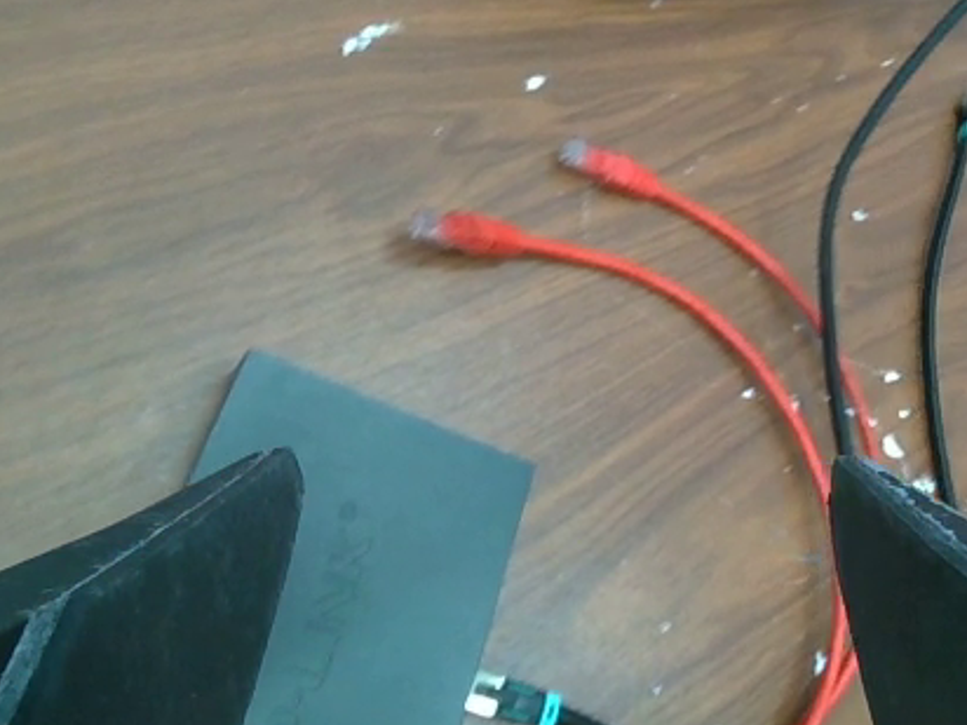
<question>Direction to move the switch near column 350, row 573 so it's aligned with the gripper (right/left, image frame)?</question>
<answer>Right.</answer>
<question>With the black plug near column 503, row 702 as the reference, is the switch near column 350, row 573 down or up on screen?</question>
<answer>Up.</answer>
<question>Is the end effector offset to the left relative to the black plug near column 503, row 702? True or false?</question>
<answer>False.</answer>
